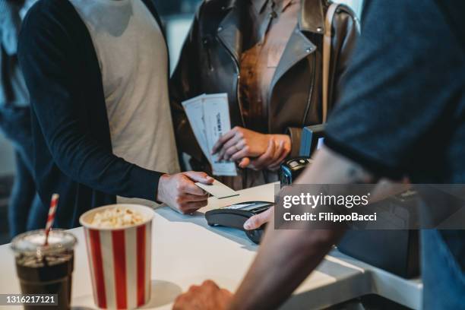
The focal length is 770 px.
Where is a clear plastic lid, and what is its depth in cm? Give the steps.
Pixel: (39, 242)
Opposite edges: (11, 245), (76, 239)
Apparent size = √((76 - 11)² + (245 - 239)²) = 65 px
True size ≈ 8.8 cm
Distance = focal length × true size / apparent size = 770 × 8.8 / 65 = 104.2 cm
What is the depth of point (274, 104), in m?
1.955
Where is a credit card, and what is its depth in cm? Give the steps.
Pixel: (218, 189)
Opposite edges: (195, 184), (238, 194)
Apparent size = √((238 - 195)² + (194 - 184)²) = 44 px
True size ≈ 8.3 cm
Distance = focal length × true size / apparent size = 770 × 8.3 / 44 = 145.3 cm
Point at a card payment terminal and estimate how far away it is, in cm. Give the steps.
Pixel: (238, 216)
Opposite edges: (205, 216), (272, 206)
Apparent size = √((272 - 205)² + (216 - 206)²) = 68 px
True size ≈ 12.3 cm
Distance = focal length × true size / apparent size = 770 × 12.3 / 68 = 139.3 cm
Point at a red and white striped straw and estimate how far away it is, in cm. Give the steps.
Pixel: (51, 216)
Opposite edges: (45, 245), (55, 194)
Apparent size = √((55 - 45)² + (245 - 194)²) = 52 px
True size ≈ 7.1 cm
Distance = focal length × true size / apparent size = 770 × 7.1 / 52 = 105.1 cm
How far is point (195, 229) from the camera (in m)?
1.454
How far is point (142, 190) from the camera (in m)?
1.593
